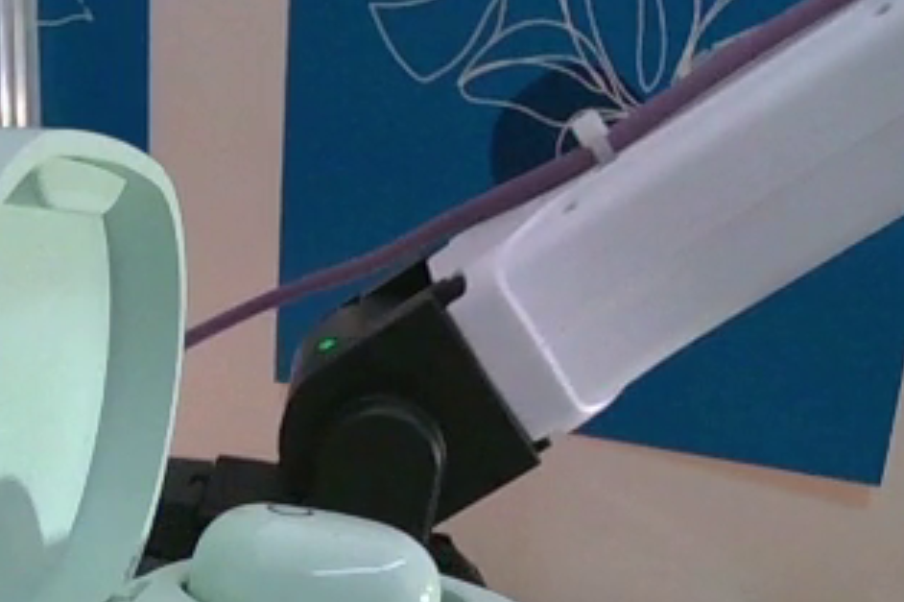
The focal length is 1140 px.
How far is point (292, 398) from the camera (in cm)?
30.9
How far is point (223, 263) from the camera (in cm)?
85.3
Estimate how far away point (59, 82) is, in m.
0.873
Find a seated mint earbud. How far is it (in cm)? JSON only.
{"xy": [286, 571], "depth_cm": 9.0}
